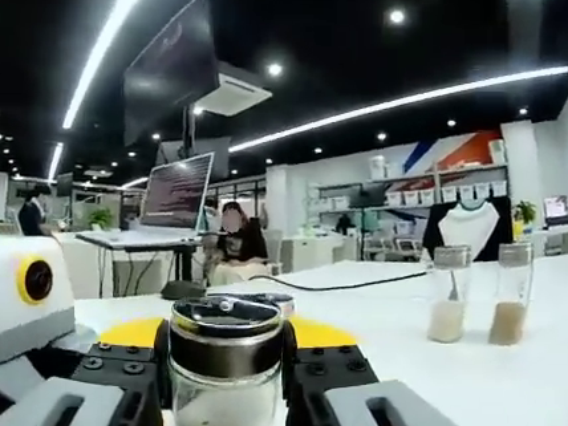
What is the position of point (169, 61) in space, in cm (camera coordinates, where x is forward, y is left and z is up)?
(72.2, 33.7, 47.1)

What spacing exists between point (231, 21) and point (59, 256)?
2.92 m

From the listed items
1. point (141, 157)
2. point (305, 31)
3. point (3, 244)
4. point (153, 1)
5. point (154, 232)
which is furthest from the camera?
point (141, 157)

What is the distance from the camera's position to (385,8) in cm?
210.1

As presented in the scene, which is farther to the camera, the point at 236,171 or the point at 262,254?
the point at 236,171

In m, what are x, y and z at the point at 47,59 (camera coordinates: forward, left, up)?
(2.060, 2.734, 1.862)

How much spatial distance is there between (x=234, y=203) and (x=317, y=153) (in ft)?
12.49

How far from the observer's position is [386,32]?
97.60 inches

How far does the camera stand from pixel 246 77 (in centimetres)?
292.4

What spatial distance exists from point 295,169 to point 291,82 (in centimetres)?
271.8

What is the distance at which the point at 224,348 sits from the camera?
3.57 inches

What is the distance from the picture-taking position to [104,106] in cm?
347.6

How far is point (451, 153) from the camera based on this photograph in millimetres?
4500

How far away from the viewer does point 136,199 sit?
503.0cm

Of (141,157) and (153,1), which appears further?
(141,157)

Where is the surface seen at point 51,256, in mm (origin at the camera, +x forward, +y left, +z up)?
(112, 123, -27)

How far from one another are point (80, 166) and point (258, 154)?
386.6 centimetres

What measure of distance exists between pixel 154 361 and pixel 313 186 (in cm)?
593.0

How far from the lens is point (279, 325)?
10.5 cm

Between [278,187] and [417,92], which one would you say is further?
[278,187]

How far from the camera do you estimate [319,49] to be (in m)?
2.85

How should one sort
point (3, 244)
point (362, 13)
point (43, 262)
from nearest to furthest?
point (3, 244) → point (43, 262) → point (362, 13)

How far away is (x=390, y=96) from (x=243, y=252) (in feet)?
10.87
